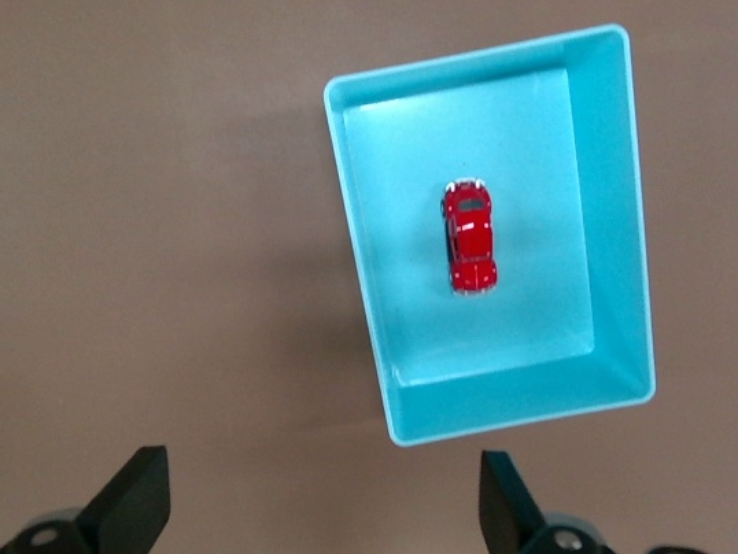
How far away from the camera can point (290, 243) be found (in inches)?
20.88

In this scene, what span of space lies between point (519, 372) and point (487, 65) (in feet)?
1.007

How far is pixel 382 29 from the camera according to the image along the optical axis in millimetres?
489

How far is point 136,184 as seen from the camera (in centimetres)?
51.3

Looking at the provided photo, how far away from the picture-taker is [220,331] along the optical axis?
0.548 m

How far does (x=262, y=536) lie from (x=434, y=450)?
0.723 ft

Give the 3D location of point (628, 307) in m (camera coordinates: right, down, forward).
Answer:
(0.237, 0.028, 0.484)

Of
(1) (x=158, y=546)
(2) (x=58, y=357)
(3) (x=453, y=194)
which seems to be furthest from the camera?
(1) (x=158, y=546)

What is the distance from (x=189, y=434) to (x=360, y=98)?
1.286 ft

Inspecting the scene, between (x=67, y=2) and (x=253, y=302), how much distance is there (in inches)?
12.83

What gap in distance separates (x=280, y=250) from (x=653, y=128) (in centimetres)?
38.5

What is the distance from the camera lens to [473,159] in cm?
51.8

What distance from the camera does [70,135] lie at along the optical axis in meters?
0.501

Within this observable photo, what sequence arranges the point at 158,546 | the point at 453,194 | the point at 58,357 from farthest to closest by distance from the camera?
the point at 158,546, the point at 58,357, the point at 453,194

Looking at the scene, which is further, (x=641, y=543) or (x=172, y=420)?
(x=641, y=543)

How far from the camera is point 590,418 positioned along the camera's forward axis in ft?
1.909

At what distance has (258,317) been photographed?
54.6 cm

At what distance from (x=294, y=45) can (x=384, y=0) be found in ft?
0.305

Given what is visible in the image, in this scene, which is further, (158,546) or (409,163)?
(158,546)

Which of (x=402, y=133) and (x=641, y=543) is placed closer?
(x=402, y=133)

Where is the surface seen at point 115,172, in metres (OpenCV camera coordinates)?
(-0.246, -0.102, 0.510)

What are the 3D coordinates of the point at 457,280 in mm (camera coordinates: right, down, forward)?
(86, 3, 520)

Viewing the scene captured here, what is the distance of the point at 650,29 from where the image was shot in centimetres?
49.5
